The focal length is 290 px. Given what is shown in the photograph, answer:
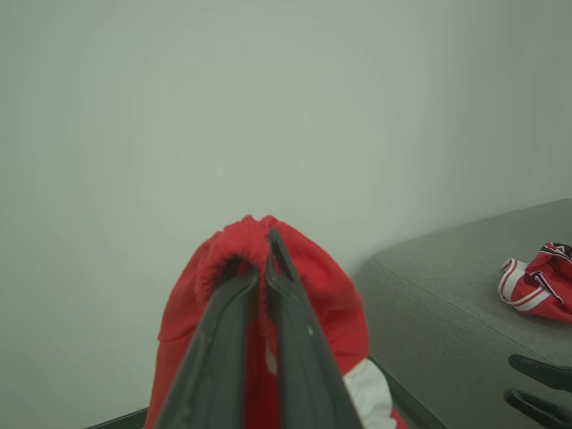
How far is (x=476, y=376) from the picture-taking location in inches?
18.42

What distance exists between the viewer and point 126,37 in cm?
41.5

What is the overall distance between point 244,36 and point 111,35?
210mm

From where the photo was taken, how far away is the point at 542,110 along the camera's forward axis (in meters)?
0.97

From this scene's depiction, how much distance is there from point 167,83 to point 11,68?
214 millimetres

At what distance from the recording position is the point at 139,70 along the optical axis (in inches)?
17.18

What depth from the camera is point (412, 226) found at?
83.5 cm

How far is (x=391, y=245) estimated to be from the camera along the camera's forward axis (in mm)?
820

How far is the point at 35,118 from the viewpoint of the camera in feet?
1.29

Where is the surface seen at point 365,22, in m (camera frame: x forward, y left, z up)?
(0.590, -0.156, 0.377)

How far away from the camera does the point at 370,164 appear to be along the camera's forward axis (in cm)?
70.6

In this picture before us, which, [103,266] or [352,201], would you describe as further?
[352,201]

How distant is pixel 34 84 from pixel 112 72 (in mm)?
110

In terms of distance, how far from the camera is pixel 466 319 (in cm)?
50.1

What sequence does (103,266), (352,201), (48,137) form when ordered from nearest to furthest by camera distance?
(48,137), (103,266), (352,201)

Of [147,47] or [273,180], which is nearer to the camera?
[147,47]

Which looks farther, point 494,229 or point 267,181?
point 494,229

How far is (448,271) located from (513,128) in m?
0.61

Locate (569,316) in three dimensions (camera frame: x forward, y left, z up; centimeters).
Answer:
(41.6, -39.9, -14.4)

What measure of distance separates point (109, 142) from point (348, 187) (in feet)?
1.65

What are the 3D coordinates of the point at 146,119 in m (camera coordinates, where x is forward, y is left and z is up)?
(0.463, 0.229, 0.158)

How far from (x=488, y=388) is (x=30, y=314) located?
77.9cm

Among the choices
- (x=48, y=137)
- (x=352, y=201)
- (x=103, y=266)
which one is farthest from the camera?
(x=352, y=201)
